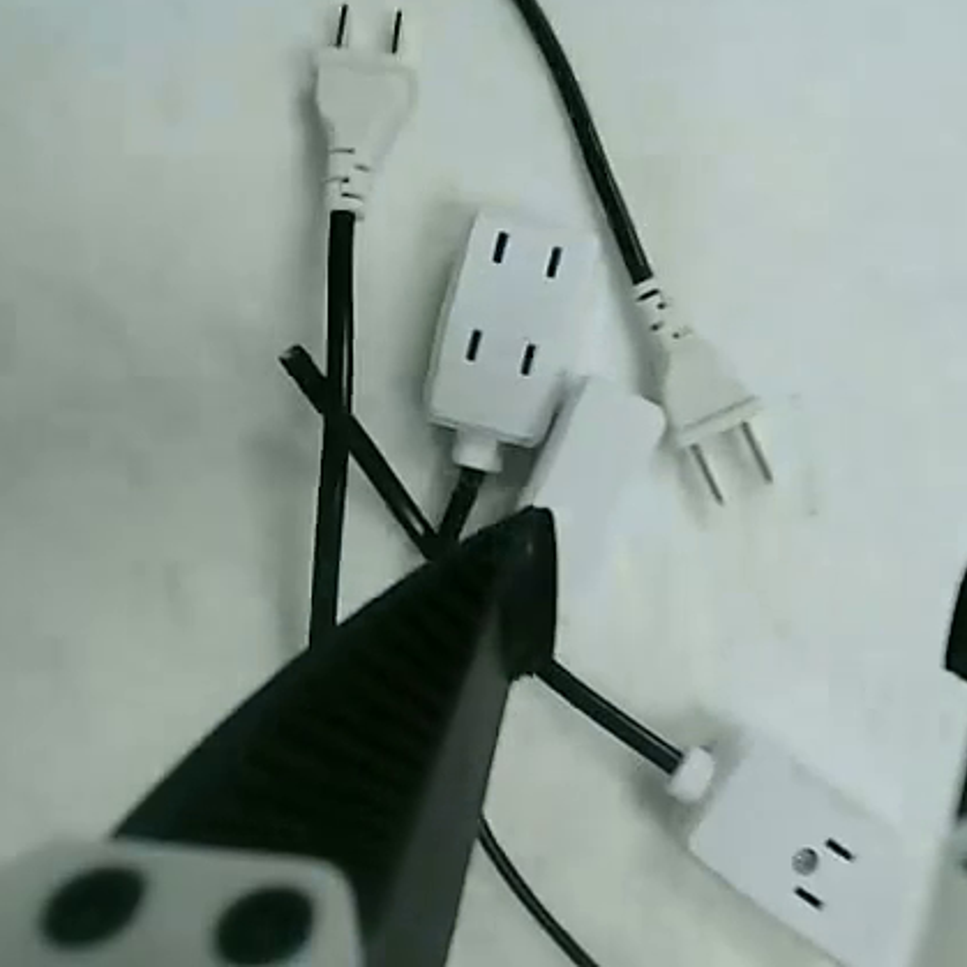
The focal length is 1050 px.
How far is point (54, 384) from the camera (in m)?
0.239
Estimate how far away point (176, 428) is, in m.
0.239
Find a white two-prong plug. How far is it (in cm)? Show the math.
Position in the image: (707, 402)
Endpoints: (664, 411), (726, 367)
Apparent size = √((726 − 664)² + (411 − 367)²) = 76 px
Physical size ≈ 1.8 cm
Distance from the camera = focal length × physical size ÷ apparent size = 1050 × 1.8 ÷ 76 = 24.9 cm
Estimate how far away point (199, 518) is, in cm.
23.8
